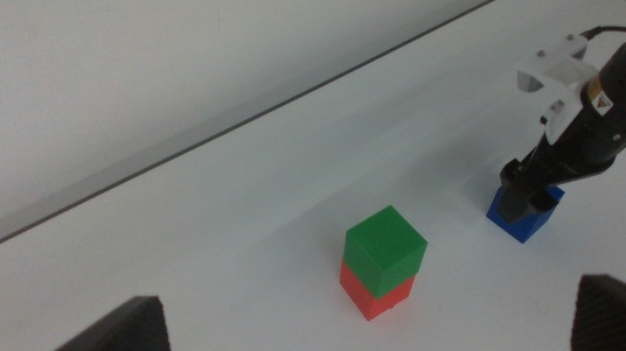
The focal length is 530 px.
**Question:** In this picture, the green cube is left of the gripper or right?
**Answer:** Right for the green cube.

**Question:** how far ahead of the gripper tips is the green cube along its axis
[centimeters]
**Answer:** Around 29.6 cm to go.

